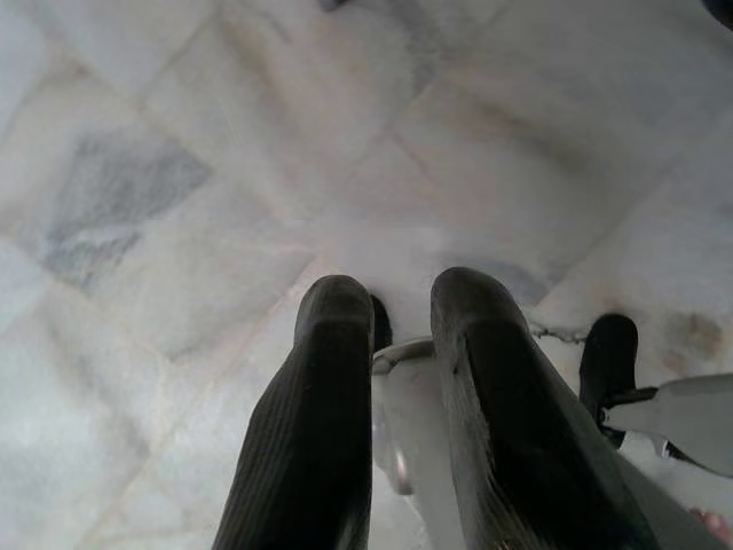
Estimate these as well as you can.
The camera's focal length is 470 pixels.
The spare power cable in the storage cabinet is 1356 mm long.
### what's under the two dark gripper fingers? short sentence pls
A pale marble-look stone floor is under the gripper fingers.

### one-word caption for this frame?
Gripper

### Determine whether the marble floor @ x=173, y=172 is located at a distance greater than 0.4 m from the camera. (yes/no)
yes

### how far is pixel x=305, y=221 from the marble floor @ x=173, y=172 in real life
roughly 0.19 m

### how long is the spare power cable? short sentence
The spare power cable is 1356 mm long.

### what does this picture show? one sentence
A downward view past two dark gripper fingers to a pale, veined stone floor, with dark shoe-like shapes and grey-white parts near the bottom.

